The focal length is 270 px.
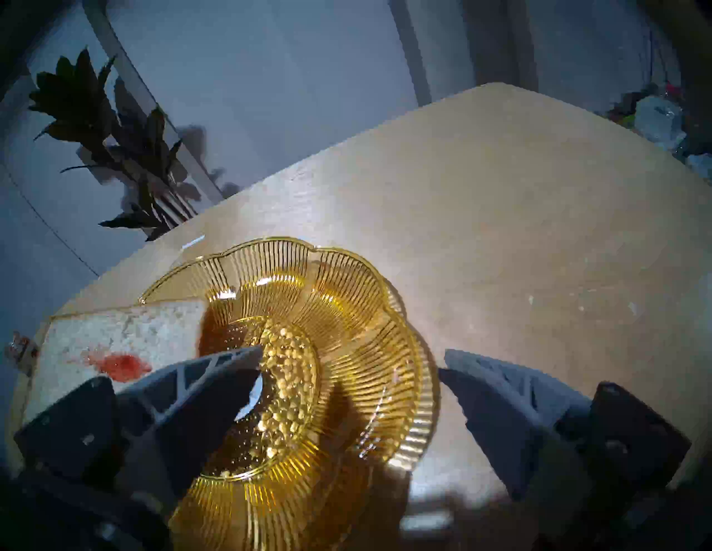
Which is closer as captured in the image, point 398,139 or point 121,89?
point 398,139

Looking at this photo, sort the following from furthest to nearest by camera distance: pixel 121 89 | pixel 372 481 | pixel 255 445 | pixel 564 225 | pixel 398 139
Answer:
pixel 121 89
pixel 398 139
pixel 564 225
pixel 255 445
pixel 372 481

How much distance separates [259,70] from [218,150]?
1.703 feet

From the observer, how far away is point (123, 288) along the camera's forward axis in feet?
1.251

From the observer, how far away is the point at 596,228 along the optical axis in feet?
0.507

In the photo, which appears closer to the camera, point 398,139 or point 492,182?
point 492,182

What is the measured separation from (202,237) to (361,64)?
4.338 ft

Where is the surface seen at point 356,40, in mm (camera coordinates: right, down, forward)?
(18, -1120, 1141)

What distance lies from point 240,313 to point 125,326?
80 millimetres

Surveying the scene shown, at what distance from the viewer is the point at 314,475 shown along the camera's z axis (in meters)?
0.121

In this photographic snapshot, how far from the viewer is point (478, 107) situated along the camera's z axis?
1.091ft

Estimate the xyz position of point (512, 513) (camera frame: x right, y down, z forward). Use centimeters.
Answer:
(6.4, 9.5, 8.6)

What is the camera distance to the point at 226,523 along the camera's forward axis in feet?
0.335

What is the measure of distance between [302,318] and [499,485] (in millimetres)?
145

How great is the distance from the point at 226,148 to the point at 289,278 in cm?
168.2

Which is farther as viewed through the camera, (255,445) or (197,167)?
(197,167)

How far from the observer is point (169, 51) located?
1.119 m

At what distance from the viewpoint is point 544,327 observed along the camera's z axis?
13.2cm

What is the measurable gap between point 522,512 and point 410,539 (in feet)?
0.154

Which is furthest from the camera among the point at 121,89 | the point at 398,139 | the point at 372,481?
the point at 121,89

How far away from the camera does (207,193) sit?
151.8 centimetres

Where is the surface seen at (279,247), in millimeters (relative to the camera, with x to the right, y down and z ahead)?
(-58, -22, 212)

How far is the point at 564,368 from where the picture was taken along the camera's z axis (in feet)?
0.378
